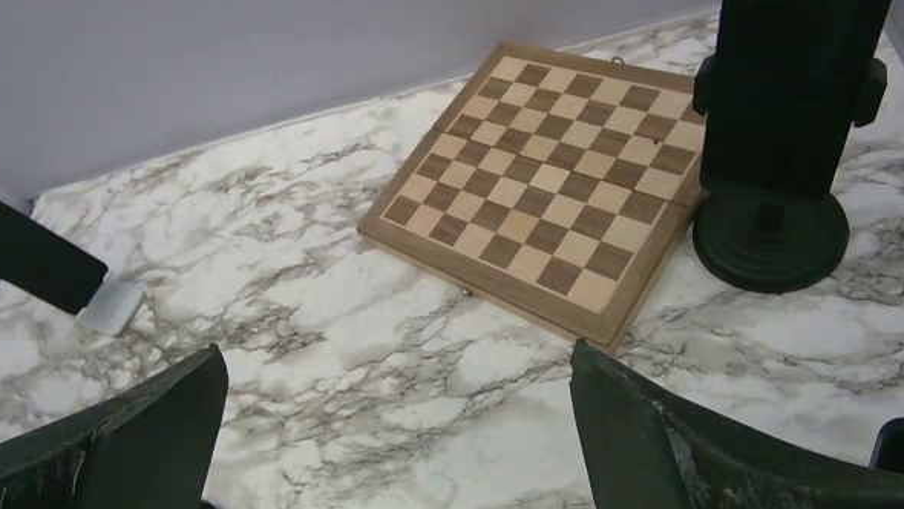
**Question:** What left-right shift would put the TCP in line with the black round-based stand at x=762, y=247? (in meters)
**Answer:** Roughly 0.280 m right.

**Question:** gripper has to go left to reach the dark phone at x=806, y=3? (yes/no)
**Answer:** No

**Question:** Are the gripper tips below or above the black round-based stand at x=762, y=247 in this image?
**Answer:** The gripper tips appear below the black round-based stand at x=762, y=247 in the image.

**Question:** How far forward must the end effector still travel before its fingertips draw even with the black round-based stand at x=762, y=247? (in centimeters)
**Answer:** 24.4 cm or so.

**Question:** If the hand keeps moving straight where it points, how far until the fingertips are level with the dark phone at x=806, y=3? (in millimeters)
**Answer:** About 203 mm along the axis.

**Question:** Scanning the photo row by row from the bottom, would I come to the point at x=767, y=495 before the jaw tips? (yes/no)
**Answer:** Yes.

